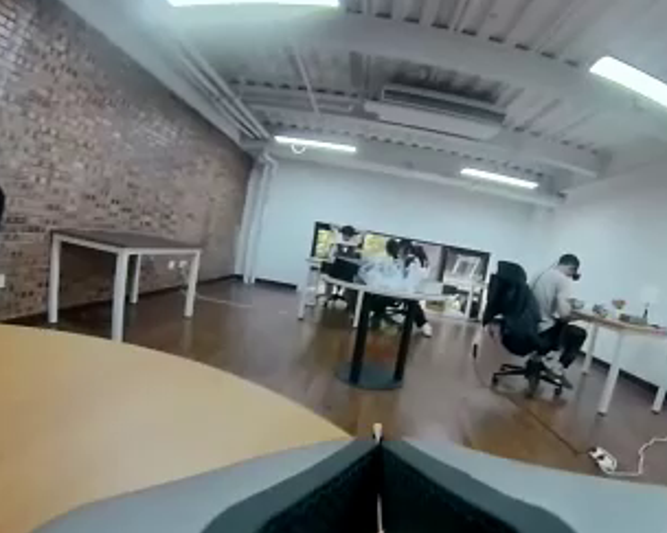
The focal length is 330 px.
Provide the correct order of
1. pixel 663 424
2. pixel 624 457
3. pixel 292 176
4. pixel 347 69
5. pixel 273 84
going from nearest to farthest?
1. pixel 624 457
2. pixel 663 424
3. pixel 347 69
4. pixel 273 84
5. pixel 292 176

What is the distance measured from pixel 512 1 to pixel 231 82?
3525 millimetres

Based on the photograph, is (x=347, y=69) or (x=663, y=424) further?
(x=347, y=69)

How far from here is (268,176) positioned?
544.9 centimetres

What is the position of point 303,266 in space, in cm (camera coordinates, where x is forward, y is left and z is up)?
(551.1, 49.2, -0.1)

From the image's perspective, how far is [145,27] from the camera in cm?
237.4

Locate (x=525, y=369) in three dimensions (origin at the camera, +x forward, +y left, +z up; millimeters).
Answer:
(2566, -1673, -927)

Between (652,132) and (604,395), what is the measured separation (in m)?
2.50

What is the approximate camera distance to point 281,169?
544.8 cm

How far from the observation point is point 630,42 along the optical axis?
5.351ft

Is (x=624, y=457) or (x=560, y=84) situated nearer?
(x=624, y=457)

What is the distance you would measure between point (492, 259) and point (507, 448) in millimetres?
4104

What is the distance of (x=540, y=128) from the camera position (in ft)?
11.69

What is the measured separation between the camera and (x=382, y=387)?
228.4 centimetres

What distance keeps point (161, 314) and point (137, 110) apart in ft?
6.42

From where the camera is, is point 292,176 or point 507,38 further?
point 292,176

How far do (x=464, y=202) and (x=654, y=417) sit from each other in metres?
3.96

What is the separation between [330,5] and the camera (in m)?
1.60

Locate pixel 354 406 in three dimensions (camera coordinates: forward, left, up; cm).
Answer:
(195.9, -11.5, -86.6)

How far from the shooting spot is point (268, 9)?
2315 millimetres

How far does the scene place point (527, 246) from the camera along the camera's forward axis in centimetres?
490.0

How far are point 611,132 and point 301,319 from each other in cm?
442.2

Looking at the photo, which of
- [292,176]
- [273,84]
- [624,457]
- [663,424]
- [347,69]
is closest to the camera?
[624,457]
